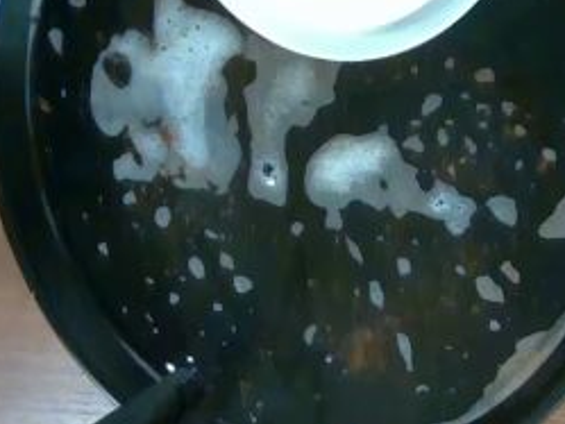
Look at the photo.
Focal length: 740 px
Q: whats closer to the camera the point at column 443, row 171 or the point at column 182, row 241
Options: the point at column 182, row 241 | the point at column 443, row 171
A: the point at column 443, row 171
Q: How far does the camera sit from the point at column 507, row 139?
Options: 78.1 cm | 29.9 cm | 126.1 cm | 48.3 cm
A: 29.9 cm
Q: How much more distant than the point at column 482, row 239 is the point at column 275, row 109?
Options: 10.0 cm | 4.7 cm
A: 4.7 cm
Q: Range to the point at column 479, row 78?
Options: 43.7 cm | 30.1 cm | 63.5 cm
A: 30.1 cm
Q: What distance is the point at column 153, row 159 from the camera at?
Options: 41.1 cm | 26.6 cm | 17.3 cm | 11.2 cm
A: 41.1 cm
